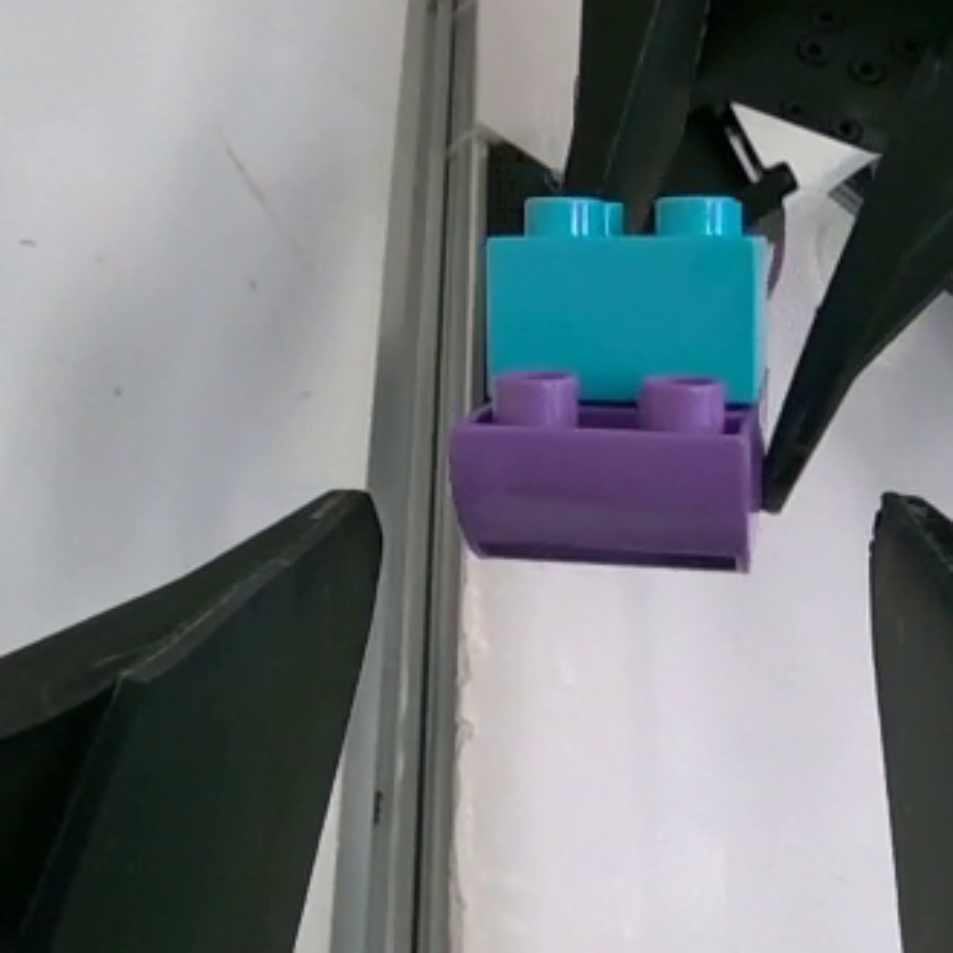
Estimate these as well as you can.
To pick up the purple lego at (563, 476), how wide is it across?
Answer: 0.017 metres
How far is the teal lego at (601, 302) away from the purple lego at (563, 476)?
Answer: 0.023 metres
Tell me how far into the scene the teal lego at (601, 302) sits, measured from the camera.
Answer: 0.132 metres
Please, the length of the purple lego at (563, 476)?
Answer: 0.032 metres
